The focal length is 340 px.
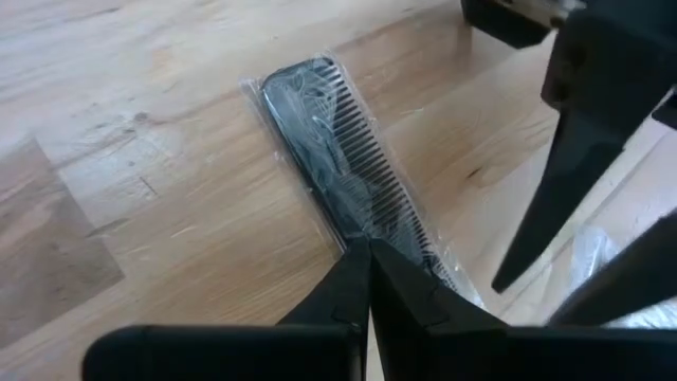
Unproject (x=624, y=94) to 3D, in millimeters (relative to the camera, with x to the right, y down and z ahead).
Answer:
(77, -27, 92)

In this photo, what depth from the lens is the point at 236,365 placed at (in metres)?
0.035

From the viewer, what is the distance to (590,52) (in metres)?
0.093

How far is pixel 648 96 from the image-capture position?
0.293 ft

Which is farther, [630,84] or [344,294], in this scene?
[630,84]

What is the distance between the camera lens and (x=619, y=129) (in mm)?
94

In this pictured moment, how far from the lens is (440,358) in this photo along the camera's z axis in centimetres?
5.1

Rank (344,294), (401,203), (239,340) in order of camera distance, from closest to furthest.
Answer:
(239,340)
(344,294)
(401,203)

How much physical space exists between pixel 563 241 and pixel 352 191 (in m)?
0.108

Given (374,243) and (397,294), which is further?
(374,243)

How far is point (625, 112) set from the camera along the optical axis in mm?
93

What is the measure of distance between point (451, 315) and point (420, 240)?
0.204 ft

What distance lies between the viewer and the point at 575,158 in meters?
0.101

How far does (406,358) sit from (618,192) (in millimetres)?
162

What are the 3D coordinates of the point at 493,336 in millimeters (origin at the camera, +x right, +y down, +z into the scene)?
(17, 16, 37)

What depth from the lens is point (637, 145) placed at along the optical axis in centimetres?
17.3
